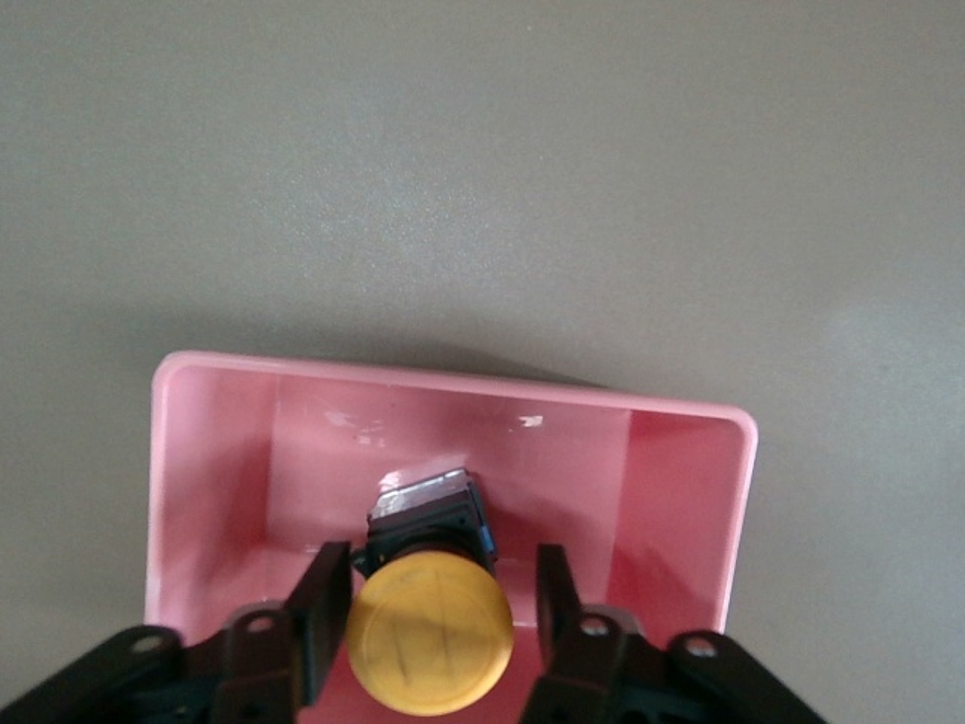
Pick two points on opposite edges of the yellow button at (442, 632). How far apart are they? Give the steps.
Physical span ≈ 3.8 cm
Edge pixels: (346, 632), (511, 632)
Apparent span = 511 − 346 = 165 px
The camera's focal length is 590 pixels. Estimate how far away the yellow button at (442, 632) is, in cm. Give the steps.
Depth = focal length × physical span / apparent span = 590 × 3.8 / 165 = 13.6 cm
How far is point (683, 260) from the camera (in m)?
0.208
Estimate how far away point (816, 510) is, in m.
0.223
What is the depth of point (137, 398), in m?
0.199
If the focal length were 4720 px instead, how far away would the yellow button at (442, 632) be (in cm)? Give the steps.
Depth = focal length × physical span / apparent span = 4720 × 3.8 / 165 = 108.7 cm
